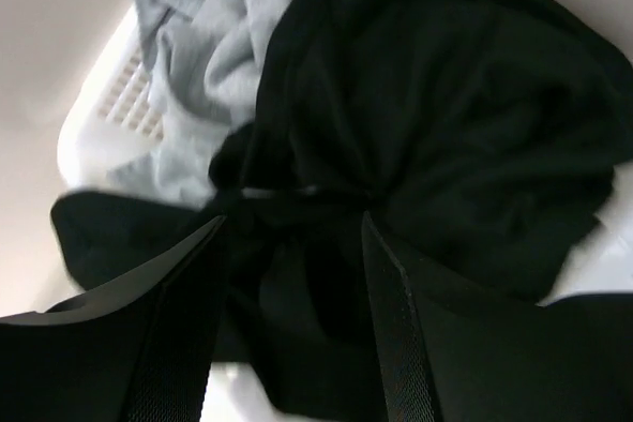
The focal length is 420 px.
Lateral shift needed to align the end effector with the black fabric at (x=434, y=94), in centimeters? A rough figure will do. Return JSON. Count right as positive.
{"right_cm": 6}
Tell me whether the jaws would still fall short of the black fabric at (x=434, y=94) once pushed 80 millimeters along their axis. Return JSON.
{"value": false}
